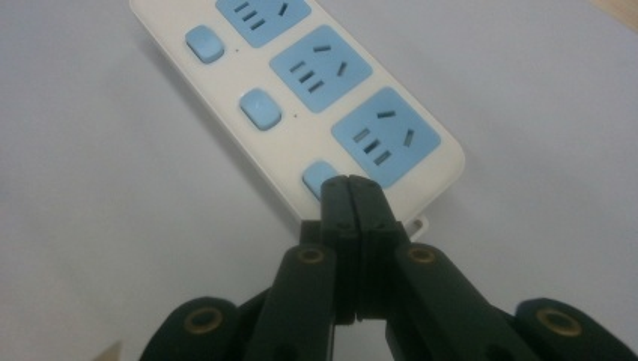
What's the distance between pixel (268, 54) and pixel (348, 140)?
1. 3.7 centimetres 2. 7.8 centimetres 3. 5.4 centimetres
3.
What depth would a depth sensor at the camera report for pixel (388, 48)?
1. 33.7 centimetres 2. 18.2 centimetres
2.
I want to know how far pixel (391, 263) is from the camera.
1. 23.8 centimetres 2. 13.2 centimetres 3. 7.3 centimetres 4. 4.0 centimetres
3.
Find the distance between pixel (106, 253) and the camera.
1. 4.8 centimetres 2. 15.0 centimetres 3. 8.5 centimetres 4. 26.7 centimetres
2.
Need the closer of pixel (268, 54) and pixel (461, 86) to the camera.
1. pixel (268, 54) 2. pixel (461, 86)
1.
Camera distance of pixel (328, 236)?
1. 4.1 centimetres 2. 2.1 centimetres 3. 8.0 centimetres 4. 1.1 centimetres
3.
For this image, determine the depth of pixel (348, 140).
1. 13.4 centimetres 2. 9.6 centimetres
1.
